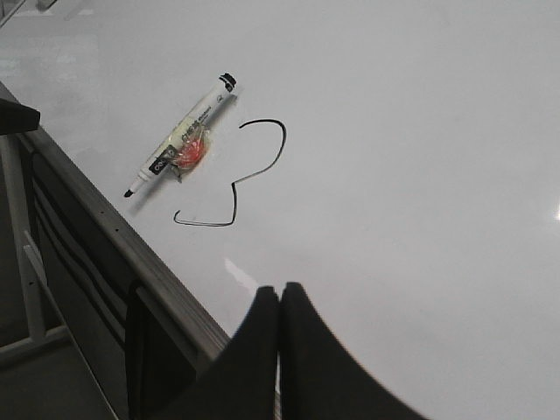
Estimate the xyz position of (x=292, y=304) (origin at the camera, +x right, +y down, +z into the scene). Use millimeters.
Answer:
(4, 24, 99)

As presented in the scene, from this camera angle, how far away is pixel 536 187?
25.4cm

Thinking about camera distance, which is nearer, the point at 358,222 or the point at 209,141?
the point at 358,222

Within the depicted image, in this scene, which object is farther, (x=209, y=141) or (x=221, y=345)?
(x=209, y=141)

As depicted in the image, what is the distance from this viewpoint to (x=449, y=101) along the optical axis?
0.301m

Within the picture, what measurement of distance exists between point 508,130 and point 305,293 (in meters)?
0.166

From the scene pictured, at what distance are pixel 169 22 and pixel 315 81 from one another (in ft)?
0.738

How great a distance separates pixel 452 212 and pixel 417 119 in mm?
75

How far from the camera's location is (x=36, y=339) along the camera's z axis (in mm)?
1042

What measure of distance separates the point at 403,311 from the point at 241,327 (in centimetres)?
18.9

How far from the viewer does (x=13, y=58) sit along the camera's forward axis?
2.032 feet

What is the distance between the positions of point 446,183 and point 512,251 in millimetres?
57

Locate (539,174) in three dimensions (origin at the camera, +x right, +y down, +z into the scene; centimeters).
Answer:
(15.5, -1.5, 25.6)

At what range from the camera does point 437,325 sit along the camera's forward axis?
0.244m

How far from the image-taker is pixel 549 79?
278mm

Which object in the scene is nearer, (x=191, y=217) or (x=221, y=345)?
(x=221, y=345)

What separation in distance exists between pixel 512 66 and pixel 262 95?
0.629ft

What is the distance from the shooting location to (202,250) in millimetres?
333

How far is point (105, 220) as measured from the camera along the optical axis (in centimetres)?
38.4

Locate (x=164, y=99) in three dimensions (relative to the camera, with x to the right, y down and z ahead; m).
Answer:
(-0.113, -0.101, 0.432)

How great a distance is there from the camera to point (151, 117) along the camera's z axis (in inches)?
16.81

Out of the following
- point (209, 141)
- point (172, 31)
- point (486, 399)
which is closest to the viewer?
point (486, 399)

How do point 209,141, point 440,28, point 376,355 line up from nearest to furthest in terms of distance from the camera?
point 376,355 < point 440,28 < point 209,141
